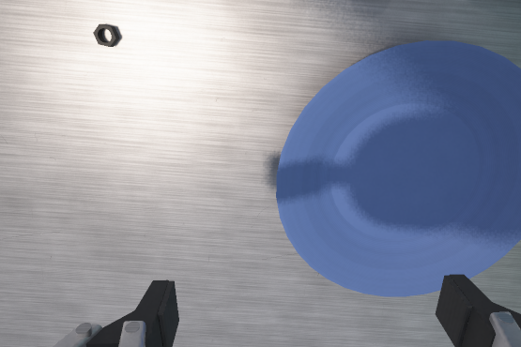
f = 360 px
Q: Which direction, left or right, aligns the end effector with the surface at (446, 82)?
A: Right.
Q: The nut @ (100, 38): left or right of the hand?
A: Left.
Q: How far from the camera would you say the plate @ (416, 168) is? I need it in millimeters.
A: 273 millimeters.
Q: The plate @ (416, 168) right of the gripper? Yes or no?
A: Yes.
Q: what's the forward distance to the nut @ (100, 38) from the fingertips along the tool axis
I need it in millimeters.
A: 145 millimeters.
